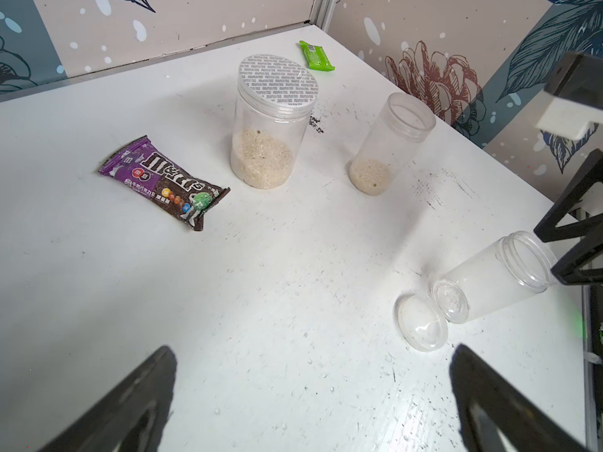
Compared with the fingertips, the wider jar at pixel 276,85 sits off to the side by 3.4 cm left.
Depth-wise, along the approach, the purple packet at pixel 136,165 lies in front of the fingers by 21.8 cm.
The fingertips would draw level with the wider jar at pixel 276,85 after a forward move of 23.1 cm.
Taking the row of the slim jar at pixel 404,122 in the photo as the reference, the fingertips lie below it.
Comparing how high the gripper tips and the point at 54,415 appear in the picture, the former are higher.
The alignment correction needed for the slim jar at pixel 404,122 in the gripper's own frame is 10.7 cm right and 1.9 cm up.
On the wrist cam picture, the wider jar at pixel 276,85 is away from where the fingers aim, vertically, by 5.9 cm up.
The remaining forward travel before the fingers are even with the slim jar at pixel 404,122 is 25.6 cm.
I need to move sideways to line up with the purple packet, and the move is 18.7 cm left.
